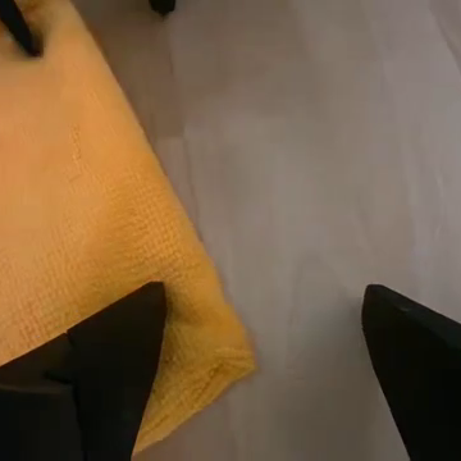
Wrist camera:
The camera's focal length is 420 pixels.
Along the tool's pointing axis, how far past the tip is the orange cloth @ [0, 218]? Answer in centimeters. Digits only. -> 2.0
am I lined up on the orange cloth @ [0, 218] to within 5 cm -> No.
